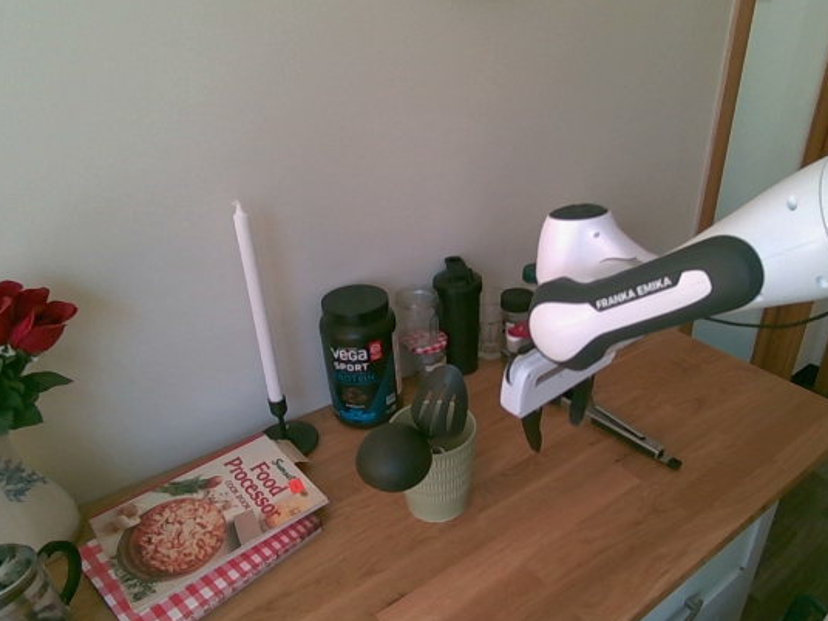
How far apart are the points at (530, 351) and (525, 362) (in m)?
0.015
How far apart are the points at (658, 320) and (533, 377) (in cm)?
25.3
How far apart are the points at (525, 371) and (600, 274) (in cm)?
17.0
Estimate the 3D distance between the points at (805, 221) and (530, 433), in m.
0.485
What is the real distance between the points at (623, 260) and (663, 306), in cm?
14.9
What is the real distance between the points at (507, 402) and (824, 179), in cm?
44.2
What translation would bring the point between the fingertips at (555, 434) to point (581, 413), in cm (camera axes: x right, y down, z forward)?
3.9, -3.2, 0.1
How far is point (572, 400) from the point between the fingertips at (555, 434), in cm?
5.6
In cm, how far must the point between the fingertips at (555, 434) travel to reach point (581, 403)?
6.0
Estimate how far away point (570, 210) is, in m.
0.714
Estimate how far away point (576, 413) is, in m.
0.910
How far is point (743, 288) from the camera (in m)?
0.481
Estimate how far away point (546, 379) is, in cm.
79.0
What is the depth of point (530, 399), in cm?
78.5
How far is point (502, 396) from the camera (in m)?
0.793
